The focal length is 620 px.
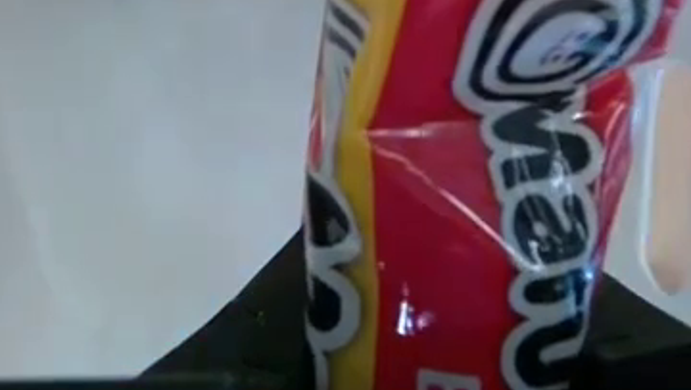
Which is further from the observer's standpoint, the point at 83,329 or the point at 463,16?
the point at 83,329

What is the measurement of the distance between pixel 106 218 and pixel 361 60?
6.78 inches

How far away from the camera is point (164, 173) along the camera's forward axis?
20.3 centimetres

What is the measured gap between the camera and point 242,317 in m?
0.071

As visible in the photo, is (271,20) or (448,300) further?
(271,20)

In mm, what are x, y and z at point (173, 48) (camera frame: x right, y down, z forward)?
(-53, -45, 187)

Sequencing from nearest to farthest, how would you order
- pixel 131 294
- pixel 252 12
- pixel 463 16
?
pixel 463 16, pixel 252 12, pixel 131 294

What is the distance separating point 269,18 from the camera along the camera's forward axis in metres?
0.185

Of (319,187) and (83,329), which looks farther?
(83,329)

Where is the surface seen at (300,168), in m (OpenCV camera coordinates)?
(-0.015, -0.009, 0.205)

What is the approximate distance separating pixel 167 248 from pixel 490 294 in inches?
6.78

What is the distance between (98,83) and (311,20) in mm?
69

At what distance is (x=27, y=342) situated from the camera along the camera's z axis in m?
0.225

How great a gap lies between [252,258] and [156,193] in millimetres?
39

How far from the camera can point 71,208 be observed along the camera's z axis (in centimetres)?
20.6

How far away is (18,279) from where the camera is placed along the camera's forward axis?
0.215m

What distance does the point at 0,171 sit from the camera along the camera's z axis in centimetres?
19.9

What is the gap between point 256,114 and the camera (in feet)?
0.646

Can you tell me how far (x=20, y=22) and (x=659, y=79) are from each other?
0.658ft

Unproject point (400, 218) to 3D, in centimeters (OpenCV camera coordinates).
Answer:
(0.5, 0.2, 5.8)

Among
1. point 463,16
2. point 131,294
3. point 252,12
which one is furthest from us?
point 131,294

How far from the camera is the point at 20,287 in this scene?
8.52 inches
